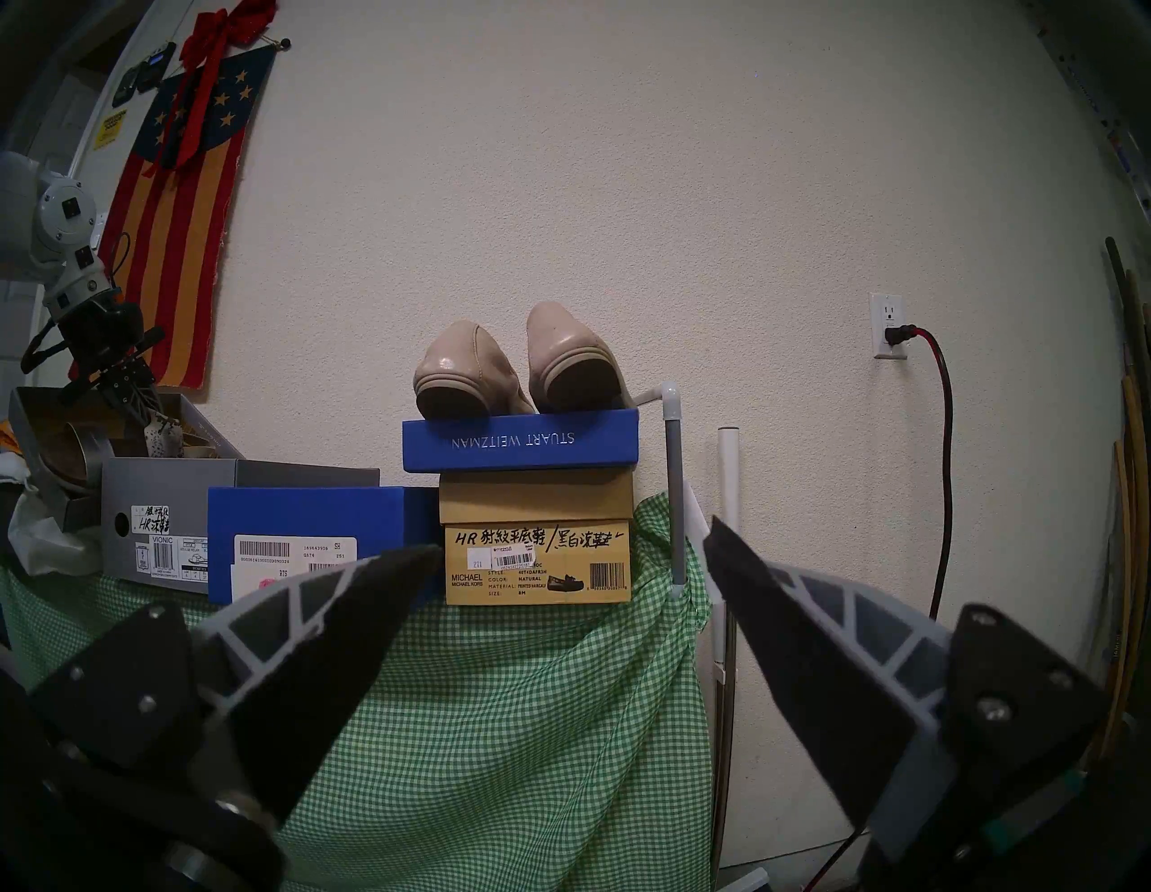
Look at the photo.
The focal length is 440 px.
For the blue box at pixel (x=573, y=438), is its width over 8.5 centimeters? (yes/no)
no
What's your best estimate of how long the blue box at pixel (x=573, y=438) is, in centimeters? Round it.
17 centimeters
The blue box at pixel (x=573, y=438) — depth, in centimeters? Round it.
29 centimeters
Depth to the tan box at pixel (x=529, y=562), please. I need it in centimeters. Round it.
32 centimeters
